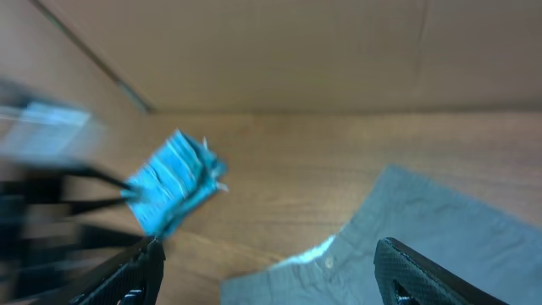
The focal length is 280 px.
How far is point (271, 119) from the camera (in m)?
0.764
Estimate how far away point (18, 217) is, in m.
0.177
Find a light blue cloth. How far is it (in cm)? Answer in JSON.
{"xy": [175, 181], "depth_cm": 67.4}
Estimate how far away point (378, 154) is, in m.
0.579
